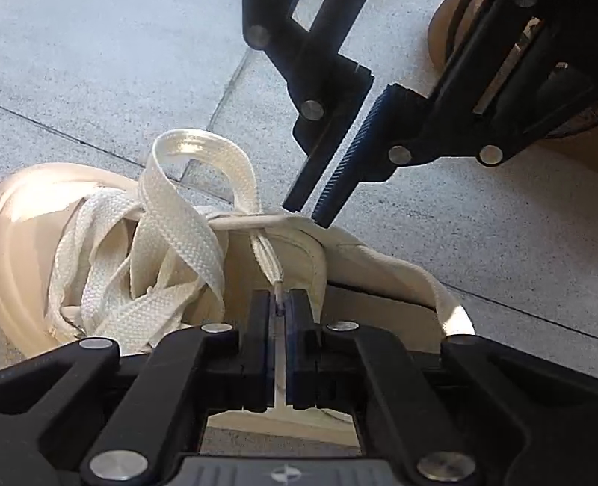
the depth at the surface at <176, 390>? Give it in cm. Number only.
8.9
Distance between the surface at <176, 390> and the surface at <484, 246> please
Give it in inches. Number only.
10.5
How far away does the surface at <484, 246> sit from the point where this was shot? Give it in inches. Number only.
12.7
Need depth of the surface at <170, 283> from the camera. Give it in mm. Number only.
209
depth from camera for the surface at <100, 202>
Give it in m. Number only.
0.222
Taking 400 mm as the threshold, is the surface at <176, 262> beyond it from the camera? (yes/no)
no
